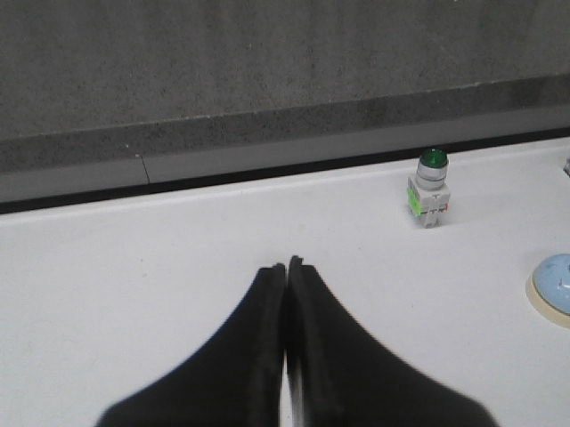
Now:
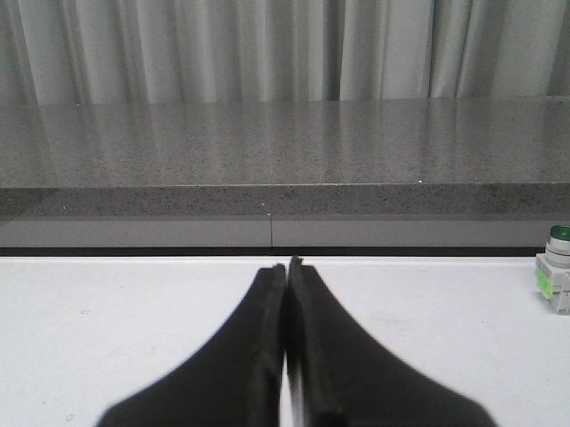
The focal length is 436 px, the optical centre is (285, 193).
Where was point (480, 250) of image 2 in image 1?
[361, 159]
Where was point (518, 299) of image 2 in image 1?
[392, 215]
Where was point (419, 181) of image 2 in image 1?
[298, 101]
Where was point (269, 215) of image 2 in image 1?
[137, 156]
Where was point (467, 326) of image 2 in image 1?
[346, 255]
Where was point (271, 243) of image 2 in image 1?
[147, 180]
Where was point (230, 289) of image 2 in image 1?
[108, 247]
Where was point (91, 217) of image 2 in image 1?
out of view
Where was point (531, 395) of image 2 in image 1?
[398, 325]
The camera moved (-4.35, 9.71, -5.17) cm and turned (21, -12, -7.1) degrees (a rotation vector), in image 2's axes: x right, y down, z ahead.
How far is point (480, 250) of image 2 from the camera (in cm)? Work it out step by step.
In image 1: (361, 159)
Lens distortion: small
Without the rotation = (361, 159) rotated by (-21, 12, 7.1) degrees = (460, 343)
Disparity in y = 343 - 250 = 93 px
Pixels from centre = 343 - 193 = 150 px
Depth = (focal length × move down - pixels from centre × move ahead) / disparity = (436 × 9.71 - 150 × (-5.17)) / 93 = (4233.56 - (-775.5)) / 93 = 5009.06 / 93 = 53.9 cm
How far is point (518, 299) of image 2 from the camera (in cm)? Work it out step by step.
In image 1: (392, 215)
Lens distortion: small
Without the rotation = (392, 215) rotated by (-21, 12, 7.1) degrees = (498, 419)
Disparity in y = 419 - 299 = 120 px
Pixels from centre = 419 - 193 = 226 px
Depth = (focal length × move down - pixels from centre × move ahead) / disparity = (436 × 9.71 - 226 × (-5.17)) / 120 = (4233.56 - (-1168.42)) / 120 = 5401.98 / 120 = 45.0 cm
